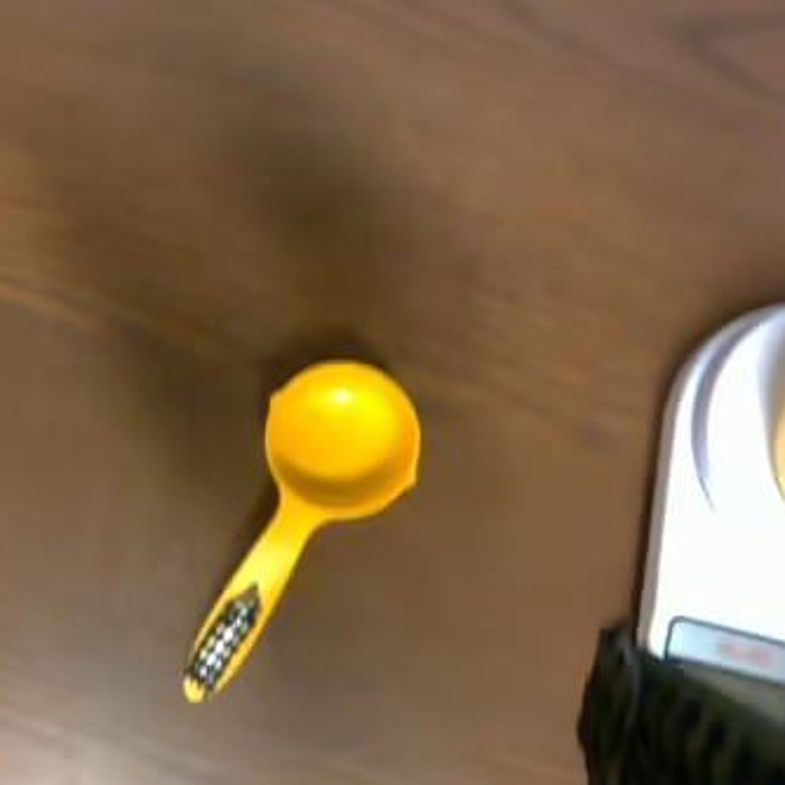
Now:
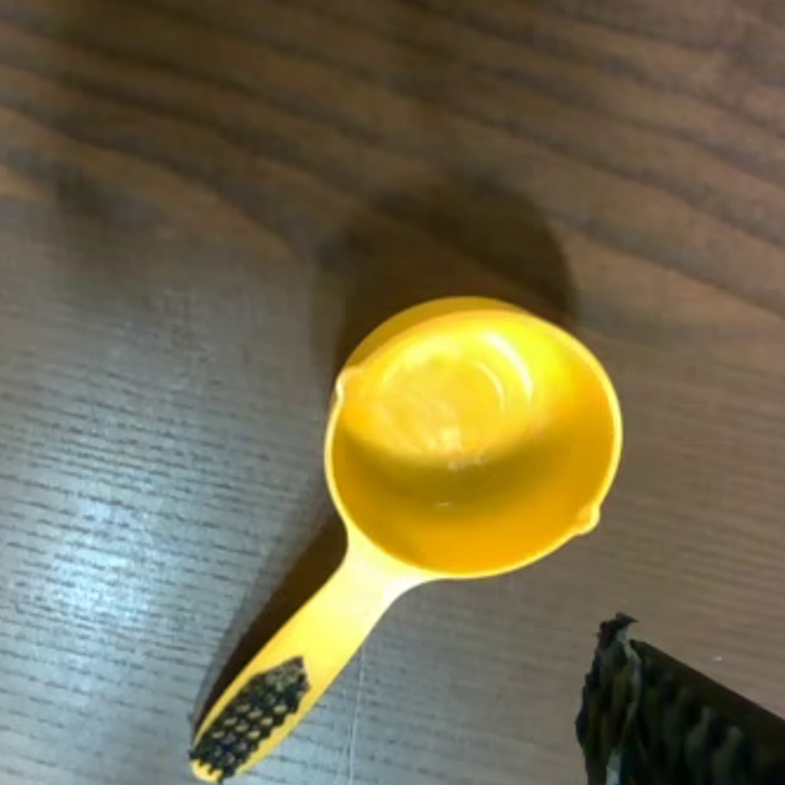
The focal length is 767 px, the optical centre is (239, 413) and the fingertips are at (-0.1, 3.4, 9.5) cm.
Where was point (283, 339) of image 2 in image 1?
[238, 409]
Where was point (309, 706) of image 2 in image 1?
[263, 622]
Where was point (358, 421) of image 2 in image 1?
[283, 426]
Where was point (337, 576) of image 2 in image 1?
[274, 522]
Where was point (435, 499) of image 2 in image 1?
[328, 472]
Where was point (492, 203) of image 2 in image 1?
[344, 340]
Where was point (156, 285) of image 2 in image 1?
[165, 377]
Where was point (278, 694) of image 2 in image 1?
[243, 616]
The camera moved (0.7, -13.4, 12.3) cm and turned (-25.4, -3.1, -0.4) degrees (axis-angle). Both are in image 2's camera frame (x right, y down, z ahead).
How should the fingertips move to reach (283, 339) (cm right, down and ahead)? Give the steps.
Same point in image 1: (238, 409)
Lens distortion: small
With the camera's turn undone = (238, 409) rotated by (25.4, 3.1, 0.4) degrees = (284, 44)
Disparity in y = 44 - 339 = -295 px
Pixels from centre = 44 - 413 = -369 px
Depth = (focal length · move down - pixels from centre · move ahead) / disparity = (767 · (-13.4) - (-369) · 12.3) / (-295) = (-10277.8 - (-4538.7)) / (-295) = -5739.1 / (-295) = 19.5 cm
Right of the camera = (x - centre x) · depth / focal length = (283 - 239) · 19.5 / 767 = 1.1 cm
Down from the camera = (y - centre y) · depth / focal length = (339 - 413) · 19.5 / 767 = -1.9 cm
From the fingertips = (right, down, depth) - fingertips = (1.1, -1.9, 19.5) - (-0.1, 3.4, 9.5) = (1.2, -5.3, 10.0) cm
Would closing now pinch that exact spot? no
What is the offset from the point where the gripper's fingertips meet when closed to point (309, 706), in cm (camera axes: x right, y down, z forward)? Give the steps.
Same point in image 1: (263, 622)
Lens distortion: small
With the camera's turn undone = (263, 622) rotated by (25.4, 3.1, 0.4) degrees = (304, 276)
Disparity in y = 276 - 706 = -430 px
Pixels from centre = 276 - 413 = -137 px
Depth = (focal length · move down - pixels from centre · move ahead) / disparity = (767 · (-13.4) - (-137) · 12.3) / (-430) = (-10277.8 - (-1685.1)) / (-430) = -8592.7 / (-430) = 20.0 cm
Right of the camera = (x - centre x) · depth / focal length = (309 - 239) · 20.0 / 767 = 1.8 cm
Down from the camera = (y - centre y) · depth / focal length = (706 - 413) · 20.0 / 767 = 7.6 cm
From the fingertips = (right, down, depth) - fingertips = (1.8, 7.6, 20.0) - (-0.1, 3.4, 9.5) = (1.9, 4.2, 10.5) cm
Would closing now pinch that exact spot? no
